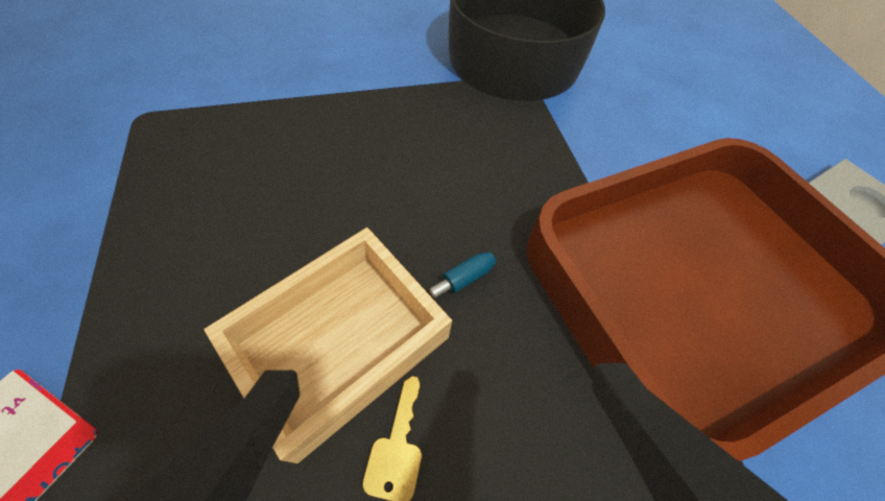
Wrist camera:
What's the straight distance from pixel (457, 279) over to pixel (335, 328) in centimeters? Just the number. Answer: 6.4
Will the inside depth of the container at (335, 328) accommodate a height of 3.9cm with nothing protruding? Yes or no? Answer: no
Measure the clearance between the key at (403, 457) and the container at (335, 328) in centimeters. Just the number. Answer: 0.3
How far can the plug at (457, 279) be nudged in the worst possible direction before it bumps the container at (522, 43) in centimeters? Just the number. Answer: 13.8
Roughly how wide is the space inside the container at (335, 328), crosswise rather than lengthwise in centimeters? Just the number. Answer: 5.3
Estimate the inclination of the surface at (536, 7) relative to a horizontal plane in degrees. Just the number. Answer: 86
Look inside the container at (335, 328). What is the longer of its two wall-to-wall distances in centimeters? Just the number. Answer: 7.2
